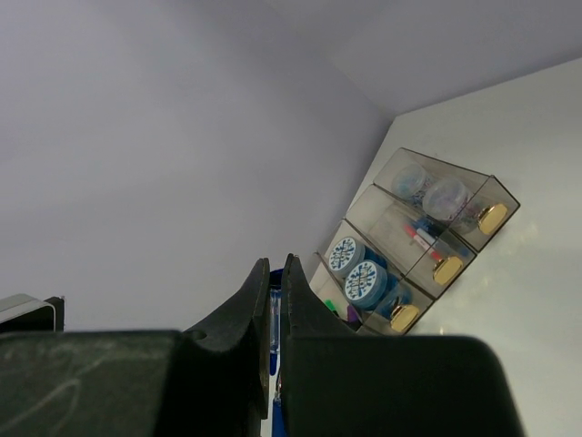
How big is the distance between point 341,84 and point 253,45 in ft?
0.686

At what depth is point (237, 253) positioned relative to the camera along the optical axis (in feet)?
2.240

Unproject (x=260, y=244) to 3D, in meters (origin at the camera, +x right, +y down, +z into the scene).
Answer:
(-0.063, 0.046, 0.703)

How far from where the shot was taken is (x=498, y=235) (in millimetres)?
440

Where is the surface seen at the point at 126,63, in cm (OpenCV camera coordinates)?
(-27.7, -26.3, 59.3)

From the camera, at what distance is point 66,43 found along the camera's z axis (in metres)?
0.554

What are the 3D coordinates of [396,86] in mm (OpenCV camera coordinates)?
(217, -281, 745)

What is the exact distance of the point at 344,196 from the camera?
2.588ft

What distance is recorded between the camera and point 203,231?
0.653 m

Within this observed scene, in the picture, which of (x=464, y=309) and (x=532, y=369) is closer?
(x=532, y=369)

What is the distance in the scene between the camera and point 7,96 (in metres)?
0.520

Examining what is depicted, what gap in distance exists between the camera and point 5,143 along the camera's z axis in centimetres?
51.9

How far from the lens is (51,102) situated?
545 mm

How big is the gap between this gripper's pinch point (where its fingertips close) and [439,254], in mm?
340

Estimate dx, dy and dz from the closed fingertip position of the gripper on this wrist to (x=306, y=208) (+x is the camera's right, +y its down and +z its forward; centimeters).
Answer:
(3.3, -4.4, 59.8)

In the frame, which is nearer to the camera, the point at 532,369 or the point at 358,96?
the point at 532,369

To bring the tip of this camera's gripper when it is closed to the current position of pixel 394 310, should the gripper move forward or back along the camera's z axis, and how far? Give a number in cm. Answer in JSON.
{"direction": "forward", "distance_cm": 29.8}

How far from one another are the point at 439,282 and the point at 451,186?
13.2 cm

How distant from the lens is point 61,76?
21.70 inches

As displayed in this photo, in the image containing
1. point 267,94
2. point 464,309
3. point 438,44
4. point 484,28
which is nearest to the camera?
point 464,309

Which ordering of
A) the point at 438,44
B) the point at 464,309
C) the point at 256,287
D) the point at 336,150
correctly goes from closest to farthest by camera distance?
the point at 256,287, the point at 464,309, the point at 438,44, the point at 336,150

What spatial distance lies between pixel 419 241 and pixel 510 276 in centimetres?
14.8

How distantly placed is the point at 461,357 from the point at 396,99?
82.6 centimetres

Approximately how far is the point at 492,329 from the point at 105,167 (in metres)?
0.592

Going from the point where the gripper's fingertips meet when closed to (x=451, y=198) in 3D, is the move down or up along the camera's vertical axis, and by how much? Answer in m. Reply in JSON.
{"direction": "up", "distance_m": 0.048}

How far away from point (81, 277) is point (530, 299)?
61.6 cm

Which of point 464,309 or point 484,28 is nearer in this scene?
point 464,309
